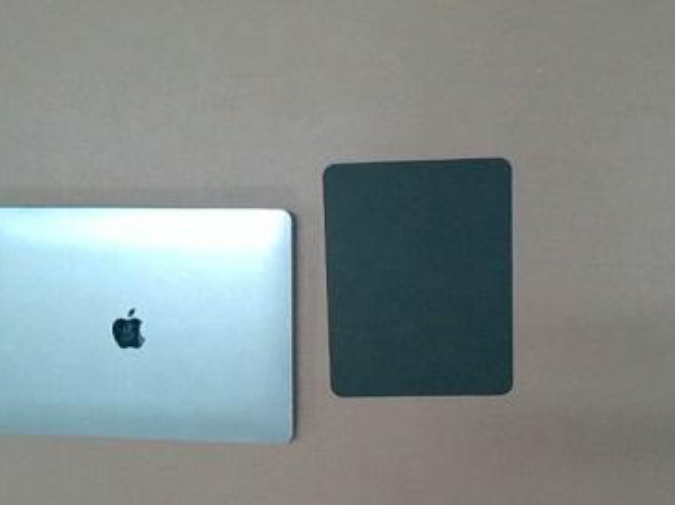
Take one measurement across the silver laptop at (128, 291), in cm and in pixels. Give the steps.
True size ≈ 21.0 cm
Opposite edges: (128, 209), (128, 435)
Size in pixels = 435 - 209 = 226 px
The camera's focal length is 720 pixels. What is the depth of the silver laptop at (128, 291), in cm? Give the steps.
Depth = focal length * true size / size in pixels = 720 * 21.0 / 226 = 66.9 cm
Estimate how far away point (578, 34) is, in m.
0.600
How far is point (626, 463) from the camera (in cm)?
64.6
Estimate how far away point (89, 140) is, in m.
0.639
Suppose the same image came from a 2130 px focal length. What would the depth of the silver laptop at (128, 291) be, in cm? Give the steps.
Depth = focal length * true size / size in pixels = 2130 * 21.0 / 226 = 197.9 cm
